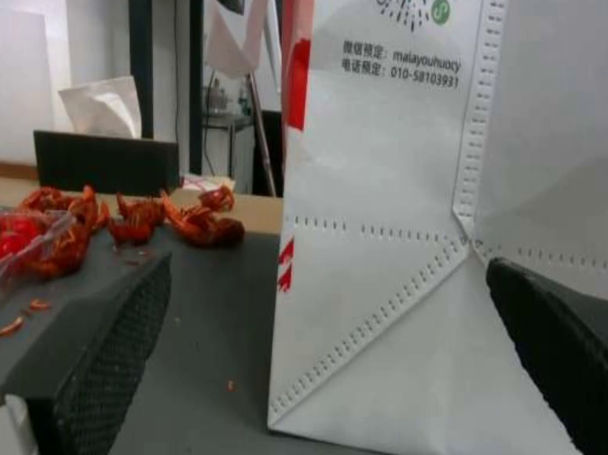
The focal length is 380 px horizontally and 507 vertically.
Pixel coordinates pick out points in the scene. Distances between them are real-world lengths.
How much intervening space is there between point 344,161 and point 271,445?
12.2 cm

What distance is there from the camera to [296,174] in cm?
18.8

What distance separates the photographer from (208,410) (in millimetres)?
227

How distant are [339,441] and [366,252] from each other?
0.264 feet

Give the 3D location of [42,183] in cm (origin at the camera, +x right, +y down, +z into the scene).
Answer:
(-47.2, -5.9, 67.1)

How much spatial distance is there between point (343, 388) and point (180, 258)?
30.0 cm

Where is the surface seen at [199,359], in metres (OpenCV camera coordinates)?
(-0.077, 0.073, 0.275)

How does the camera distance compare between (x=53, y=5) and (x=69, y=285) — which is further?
(x=53, y=5)

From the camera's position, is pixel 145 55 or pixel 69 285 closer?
pixel 69 285

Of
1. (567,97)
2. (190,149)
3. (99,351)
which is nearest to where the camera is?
(99,351)

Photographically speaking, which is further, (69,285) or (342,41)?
(69,285)

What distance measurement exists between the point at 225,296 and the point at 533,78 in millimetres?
283

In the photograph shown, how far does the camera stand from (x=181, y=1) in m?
1.095

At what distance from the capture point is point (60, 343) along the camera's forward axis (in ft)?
0.250

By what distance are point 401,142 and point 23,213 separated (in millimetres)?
447

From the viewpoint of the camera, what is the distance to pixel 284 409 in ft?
0.680

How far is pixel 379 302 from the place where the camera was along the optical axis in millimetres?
193

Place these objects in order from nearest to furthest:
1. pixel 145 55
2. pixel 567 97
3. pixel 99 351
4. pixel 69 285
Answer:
pixel 99 351, pixel 567 97, pixel 69 285, pixel 145 55

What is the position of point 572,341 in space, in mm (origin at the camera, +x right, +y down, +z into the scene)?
(60, 19, 85)

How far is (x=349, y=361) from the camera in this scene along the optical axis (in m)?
0.198

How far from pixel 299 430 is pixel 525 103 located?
16.7 centimetres

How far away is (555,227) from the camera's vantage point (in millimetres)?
179

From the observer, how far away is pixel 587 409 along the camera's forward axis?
81 millimetres
